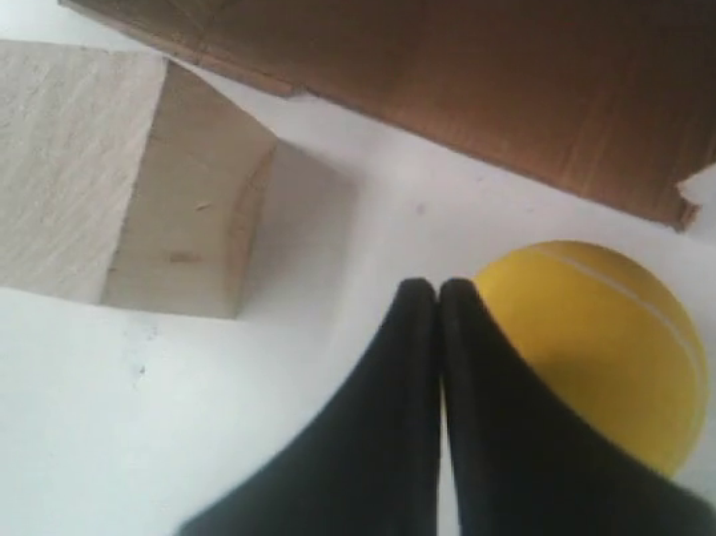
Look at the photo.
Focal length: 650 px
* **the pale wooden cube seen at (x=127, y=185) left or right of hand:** Left.
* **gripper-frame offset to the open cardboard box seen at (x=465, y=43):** Right: 1.3 centimetres; up: 4.5 centimetres; forward: 11.3 centimetres.
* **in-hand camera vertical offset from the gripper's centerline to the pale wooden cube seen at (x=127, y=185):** Up: 1.9 centimetres.
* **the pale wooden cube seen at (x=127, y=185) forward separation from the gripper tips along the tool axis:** 4.9 centimetres.
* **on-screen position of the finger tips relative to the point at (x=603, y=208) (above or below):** Below.
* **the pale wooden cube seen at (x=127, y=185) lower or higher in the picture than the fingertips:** Higher.
